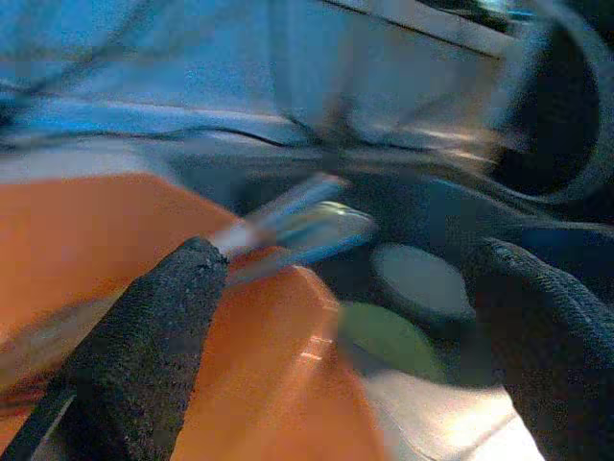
> Which is the more distant of the spot at pixel (152, 90) and the spot at pixel (216, 261)?
the spot at pixel (152, 90)
> Who's farther from the camera here, the spot at pixel (161, 163) or the spot at pixel (323, 41)?
the spot at pixel (323, 41)
> Compare the spot at pixel (166, 38) with the spot at pixel (191, 112): which one is closer to the camera?
the spot at pixel (166, 38)
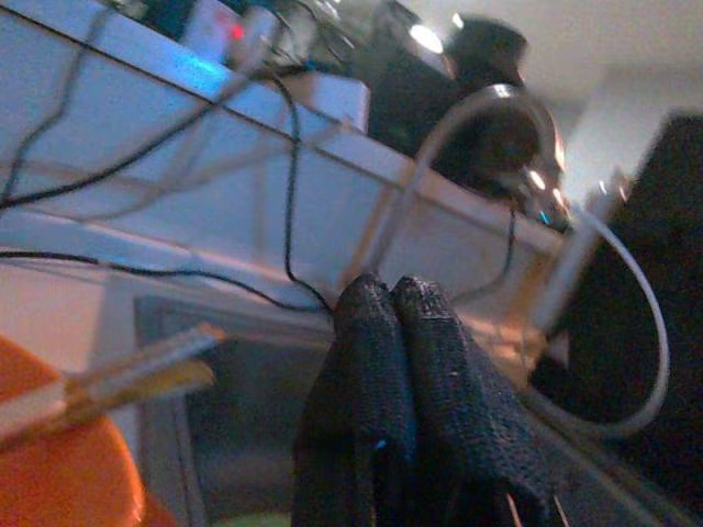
> Which is the more distant of the spot at pixel (154, 318) and the spot at pixel (330, 161)?
the spot at pixel (330, 161)
> Who's farther from the camera here, the spot at pixel (194, 240) or the spot at pixel (37, 177)?
the spot at pixel (194, 240)
> Compare the spot at pixel (553, 338) with the spot at pixel (100, 376): which one is closer to the camera?
the spot at pixel (100, 376)
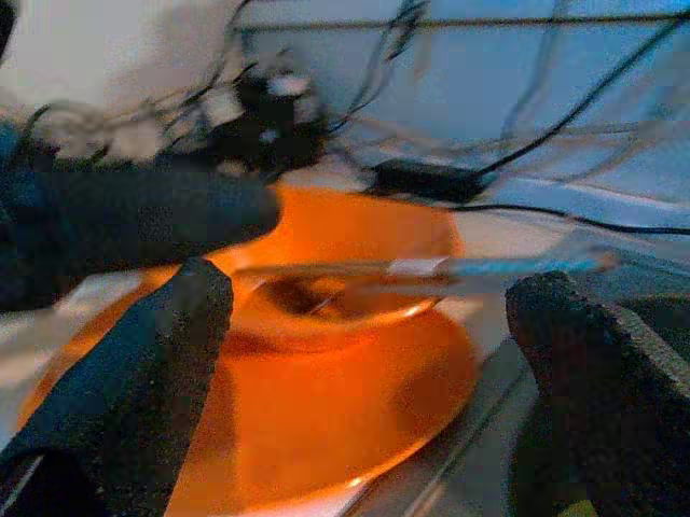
> Which is the more distant of the spot at pixel (445, 33) and the spot at pixel (270, 380)?
the spot at pixel (445, 33)
> Who's farther from the camera here, the spot at pixel (509, 424) or the spot at pixel (359, 466)?
the spot at pixel (509, 424)
> Compare the spot at pixel (370, 345) with the spot at pixel (587, 21): which one is closer to the camera?
the spot at pixel (370, 345)
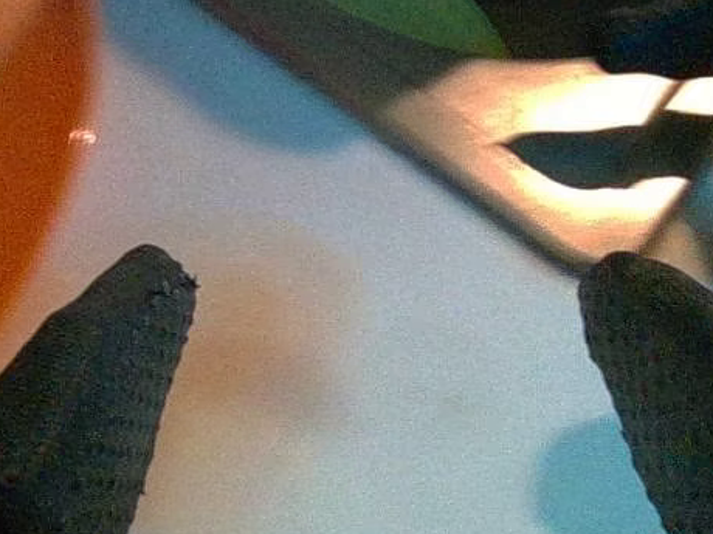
> Which is the more distant of the spot at pixel (521, 160) and the spot at pixel (42, 345)?
the spot at pixel (521, 160)
> Who's farther from the camera here, the spot at pixel (247, 41) or the spot at pixel (10, 407)?
the spot at pixel (247, 41)
> Compare the spot at pixel (101, 500) with the spot at pixel (668, 188): which one is closer to the camera?
the spot at pixel (101, 500)
